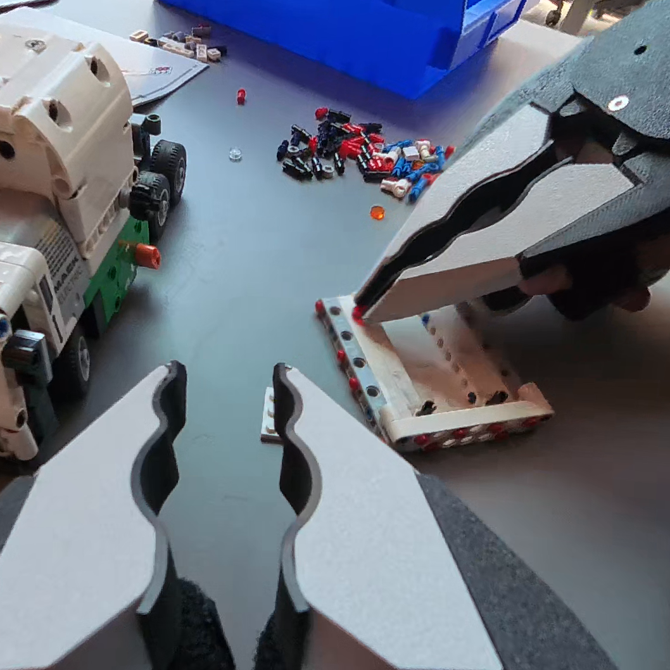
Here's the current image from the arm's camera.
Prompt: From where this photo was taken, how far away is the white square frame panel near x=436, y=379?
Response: approximately 23.8 cm

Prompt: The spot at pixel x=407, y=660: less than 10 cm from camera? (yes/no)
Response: yes

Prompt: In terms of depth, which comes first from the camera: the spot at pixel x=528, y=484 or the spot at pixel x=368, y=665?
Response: the spot at pixel x=368, y=665

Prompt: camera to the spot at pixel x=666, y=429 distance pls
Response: approximately 25.4 cm

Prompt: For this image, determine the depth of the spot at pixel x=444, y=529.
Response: approximately 8.5 cm

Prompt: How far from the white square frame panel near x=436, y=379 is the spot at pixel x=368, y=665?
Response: approximately 18.3 cm

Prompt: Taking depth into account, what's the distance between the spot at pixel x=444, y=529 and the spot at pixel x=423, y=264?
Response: approximately 15.8 cm

